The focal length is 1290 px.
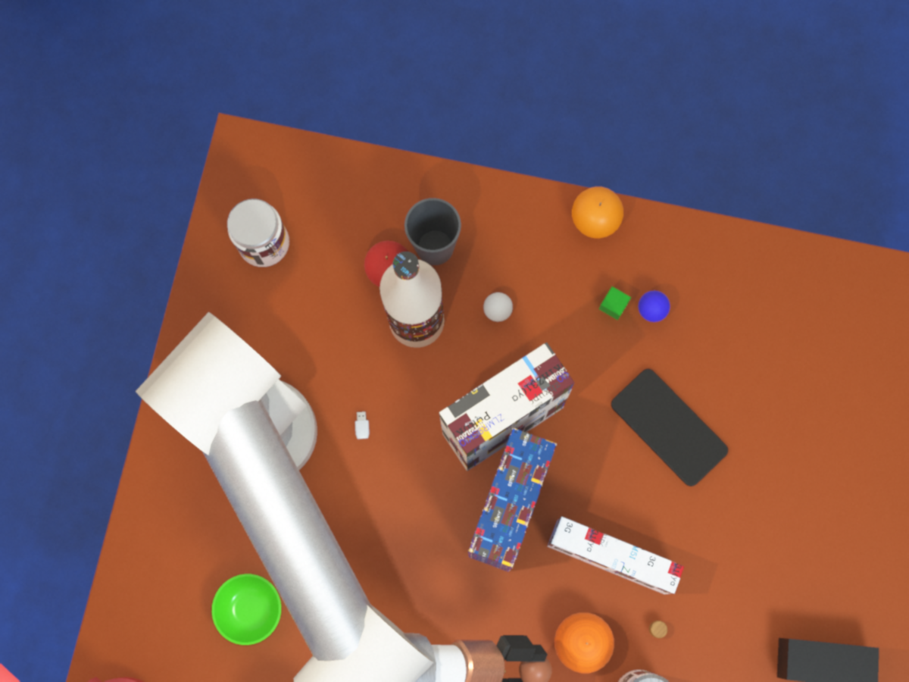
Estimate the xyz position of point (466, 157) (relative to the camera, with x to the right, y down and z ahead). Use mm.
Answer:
(26, -382, 2684)

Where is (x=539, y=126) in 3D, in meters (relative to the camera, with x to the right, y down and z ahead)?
(0.179, -0.449, 2.696)

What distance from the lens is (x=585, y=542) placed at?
1630 millimetres

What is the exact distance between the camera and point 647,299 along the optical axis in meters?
1.743

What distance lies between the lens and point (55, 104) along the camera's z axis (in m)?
2.721

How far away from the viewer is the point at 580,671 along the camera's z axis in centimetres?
163.8

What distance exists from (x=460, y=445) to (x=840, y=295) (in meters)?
0.606

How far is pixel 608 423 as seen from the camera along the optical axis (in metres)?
1.748

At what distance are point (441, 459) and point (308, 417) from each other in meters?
0.188

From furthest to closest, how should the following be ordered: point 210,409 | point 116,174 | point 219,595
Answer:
point 116,174 → point 219,595 → point 210,409

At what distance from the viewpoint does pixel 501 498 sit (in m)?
1.531

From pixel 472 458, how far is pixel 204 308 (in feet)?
1.470

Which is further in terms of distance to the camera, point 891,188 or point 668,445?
point 891,188

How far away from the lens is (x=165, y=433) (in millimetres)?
1754

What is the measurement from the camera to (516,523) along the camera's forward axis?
152.5cm

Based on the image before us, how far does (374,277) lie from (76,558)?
3.708 feet

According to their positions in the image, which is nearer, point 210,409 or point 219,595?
point 210,409
